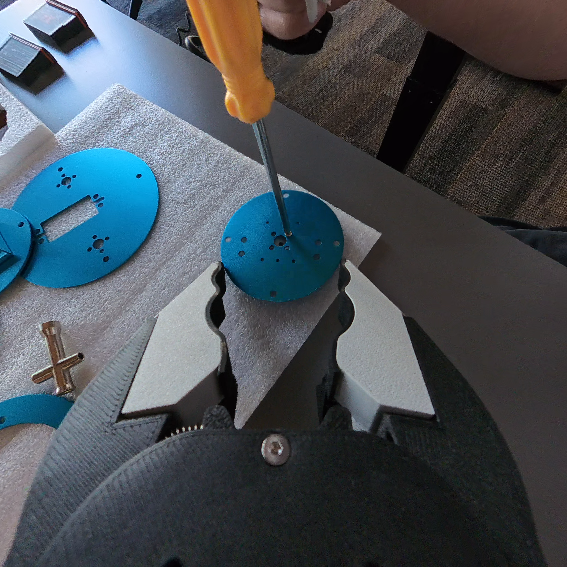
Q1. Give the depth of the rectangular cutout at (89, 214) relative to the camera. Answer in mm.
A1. 183 millimetres

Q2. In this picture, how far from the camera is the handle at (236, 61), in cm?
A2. 6.6 centimetres

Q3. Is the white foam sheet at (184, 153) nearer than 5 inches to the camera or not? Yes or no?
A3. no

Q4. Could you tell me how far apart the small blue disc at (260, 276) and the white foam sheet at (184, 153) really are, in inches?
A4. 5.1 inches

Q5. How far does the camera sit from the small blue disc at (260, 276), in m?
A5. 0.146 metres

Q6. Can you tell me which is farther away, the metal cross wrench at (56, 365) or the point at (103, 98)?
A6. the point at (103, 98)

